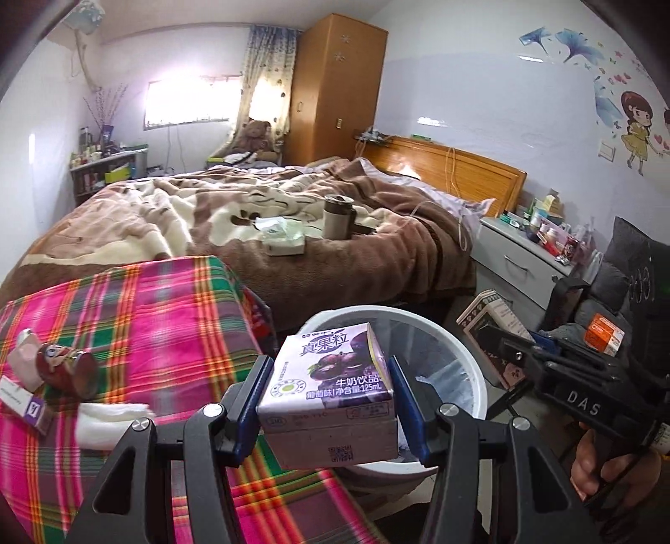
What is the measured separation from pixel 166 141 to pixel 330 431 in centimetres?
279.4

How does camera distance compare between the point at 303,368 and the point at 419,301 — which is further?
the point at 419,301

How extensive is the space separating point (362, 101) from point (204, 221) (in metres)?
1.83

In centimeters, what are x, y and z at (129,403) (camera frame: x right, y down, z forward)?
(-20.3, 10.8, 18.1)

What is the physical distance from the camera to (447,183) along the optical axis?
129.0 centimetres

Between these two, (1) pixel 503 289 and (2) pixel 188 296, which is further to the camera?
(1) pixel 503 289

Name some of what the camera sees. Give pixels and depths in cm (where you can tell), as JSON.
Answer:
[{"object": "white trash bin", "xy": [473, 376], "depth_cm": 27.9}, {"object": "white tissue wad", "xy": [108, 422]}, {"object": "purple milk-drink carton", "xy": [331, 389], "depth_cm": 8.9}, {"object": "small purple-ended box", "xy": [20, 400]}, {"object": "red can", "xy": [63, 368]}, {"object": "plaid cloth", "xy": [159, 318], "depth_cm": 28.4}]

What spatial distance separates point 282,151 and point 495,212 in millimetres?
2169

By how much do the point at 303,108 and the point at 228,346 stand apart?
2.28m

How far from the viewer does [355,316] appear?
35.9cm

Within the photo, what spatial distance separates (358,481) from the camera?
0.21 meters

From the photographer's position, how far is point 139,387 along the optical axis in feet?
0.65

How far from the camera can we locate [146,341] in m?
0.25

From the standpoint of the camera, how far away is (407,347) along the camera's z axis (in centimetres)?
38.0

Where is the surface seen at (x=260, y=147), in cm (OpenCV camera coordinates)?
(-69.9, -142.6, 213.7)

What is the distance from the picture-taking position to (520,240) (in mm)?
694

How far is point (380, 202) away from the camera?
44.09 inches

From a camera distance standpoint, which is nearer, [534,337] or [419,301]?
[534,337]
